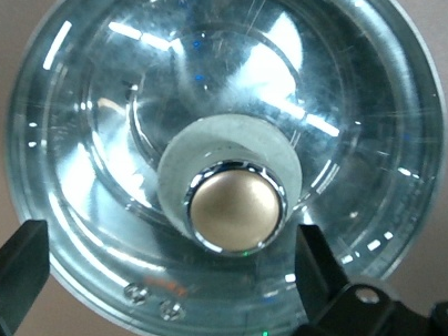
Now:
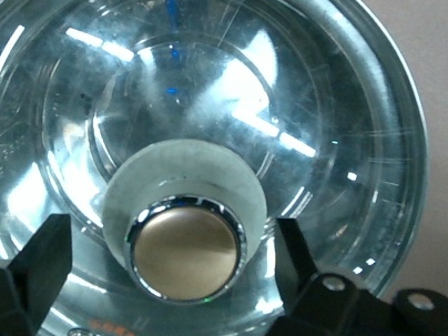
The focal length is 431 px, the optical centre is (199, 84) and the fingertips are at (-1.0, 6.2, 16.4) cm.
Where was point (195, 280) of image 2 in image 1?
[244, 232]
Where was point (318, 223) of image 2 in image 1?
[342, 197]
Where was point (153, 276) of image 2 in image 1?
[207, 230]
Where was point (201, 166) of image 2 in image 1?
[244, 137]
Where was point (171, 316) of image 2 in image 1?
[215, 281]
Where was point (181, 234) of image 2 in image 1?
[231, 193]
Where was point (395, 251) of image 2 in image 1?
[411, 225]
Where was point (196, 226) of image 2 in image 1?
[244, 186]
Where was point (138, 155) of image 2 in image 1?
[188, 129]
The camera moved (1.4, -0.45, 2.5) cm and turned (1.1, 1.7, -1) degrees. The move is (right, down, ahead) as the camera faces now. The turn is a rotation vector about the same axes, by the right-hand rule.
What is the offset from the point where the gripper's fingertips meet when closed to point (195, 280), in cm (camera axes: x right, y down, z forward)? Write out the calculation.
Same point in image 1: (244, 232)
Lens distortion: small
With the camera's turn undone = (244, 232) rotated by (-1.1, -1.7, 1) degrees = (229, 242)
Shift in y = 242 - 280 = -38 px
Pixels from centre = 242 - 84 = 158 px
Depth = (focal length * move down - pixels from centre * move ahead) / shift = (431 * (-0.45) - 158 * 2.5) / (-38) = (-193.95 - 395) / (-38) = -588.95 / (-38) = 15.5 cm
Right of the camera = (x - centre x) * depth / focal length = (195 - 199) * 15.5 / 431 = -0.1 cm
Down from the camera = (y - centre y) * depth / focal length = (280 - 84) * 15.5 / 431 = 7.0 cm
From the fingertips = (right, down, depth) - fingertips = (-0.1, 7.0, 15.5) - (-1.0, 6.2, 16.4) = (0.9, 0.8, -0.9) cm
Between the fingers? yes
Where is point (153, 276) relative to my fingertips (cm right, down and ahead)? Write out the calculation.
Same point in image 1: (207, 230)
Lens distortion: small
With the camera's turn undone = (207, 230) rotated by (-1.1, -1.7, 1) degrees = (192, 239)
Shift in x = 192 - 153 = 39 px
Pixels from centre = 192 - 199 = -7 px
Depth = (focal length * move right - pixels from centre * move ahead) / shift = (431 * 1.4 - (-7) * 2.5) / 39 = (603.4 - (-17.5)) / 39 = 620.9 / 39 = 15.9 cm
Right of the camera = (x - centre x) * depth / focal length = (153 - 199) * 15.9 / 431 = -1.7 cm
Down from the camera = (y - centre y) * depth / focal length = (276 - 84) * 15.9 / 431 = 7.1 cm
From the fingertips = (right, down, depth) - fingertips = (-1.7, 7.1, 15.9) - (-1.0, 6.2, 16.4) = (-0.7, 0.9, -0.5) cm
Between the fingers? yes
